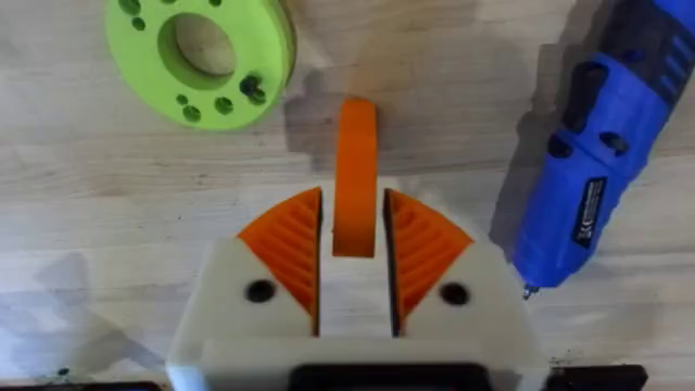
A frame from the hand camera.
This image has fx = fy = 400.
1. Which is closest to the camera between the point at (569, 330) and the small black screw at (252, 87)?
The small black screw at (252, 87).
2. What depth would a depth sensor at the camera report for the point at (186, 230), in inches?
Approx. 12 inches.
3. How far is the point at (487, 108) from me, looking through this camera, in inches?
Approx. 9 inches.
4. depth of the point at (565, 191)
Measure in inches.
Approx. 9 inches.
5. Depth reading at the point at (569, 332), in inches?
Approx. 14 inches.
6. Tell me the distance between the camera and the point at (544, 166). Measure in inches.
Approx. 9 inches.
